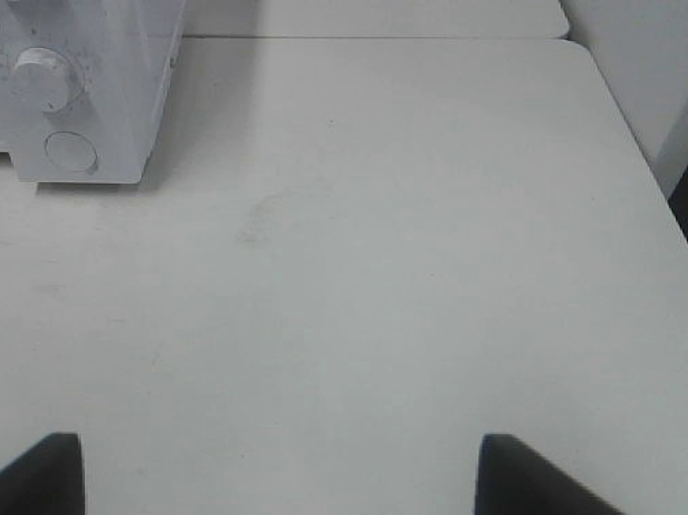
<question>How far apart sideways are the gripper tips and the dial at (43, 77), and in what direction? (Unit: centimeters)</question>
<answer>For the fingers to line up with the dial at (43, 77), the hand should shift 14.2 cm to the left.</answer>
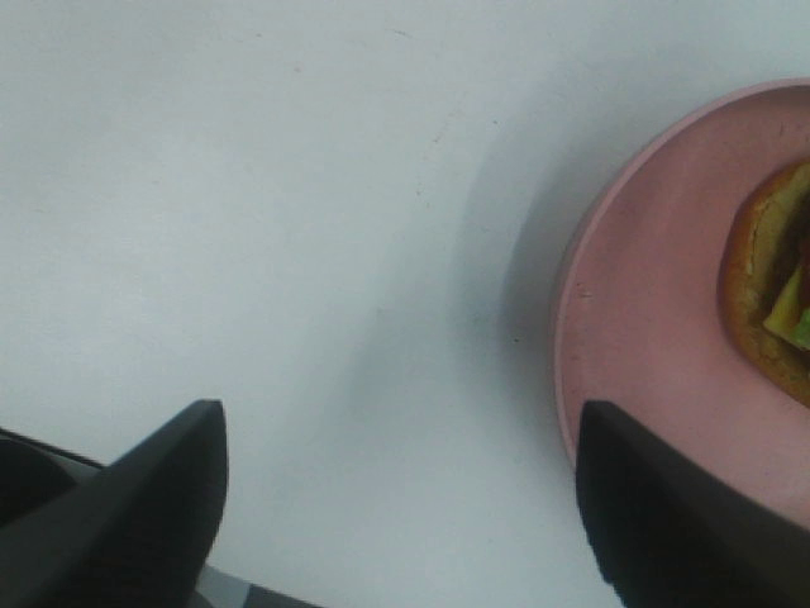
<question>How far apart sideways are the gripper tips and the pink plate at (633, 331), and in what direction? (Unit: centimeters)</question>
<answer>For the fingers to line up with the pink plate at (633, 331), the hand should shift 9.5 cm to the right.</answer>
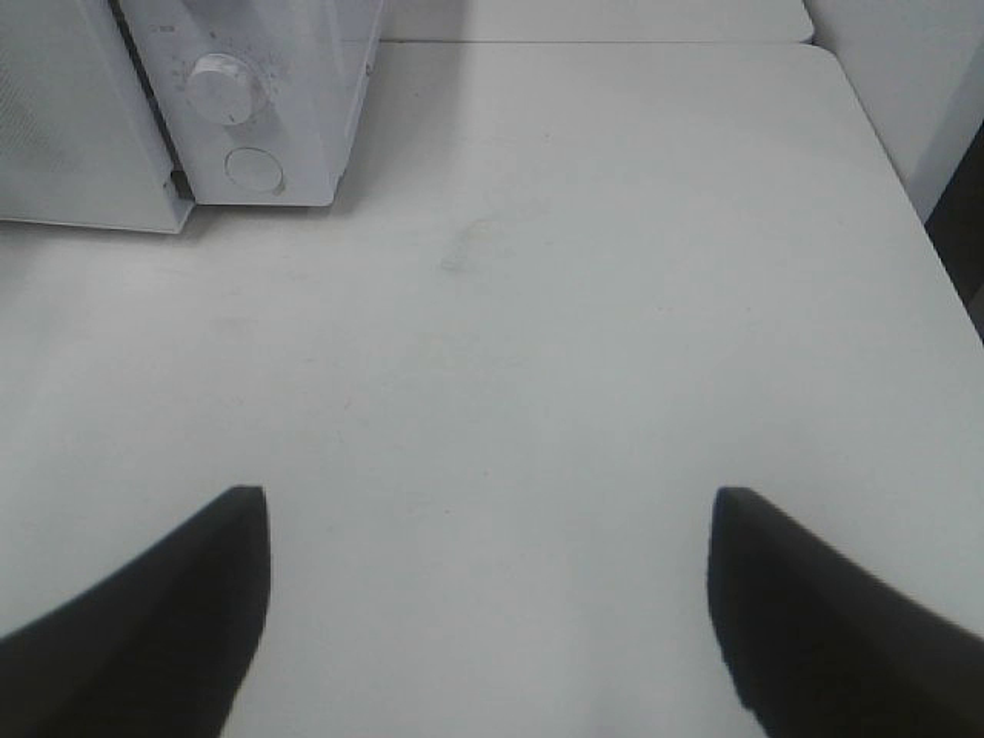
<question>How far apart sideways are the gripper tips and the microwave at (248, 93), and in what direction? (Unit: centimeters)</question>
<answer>For the fingers to line up with the microwave at (248, 93), the hand should shift 13.0 cm to the left.</answer>
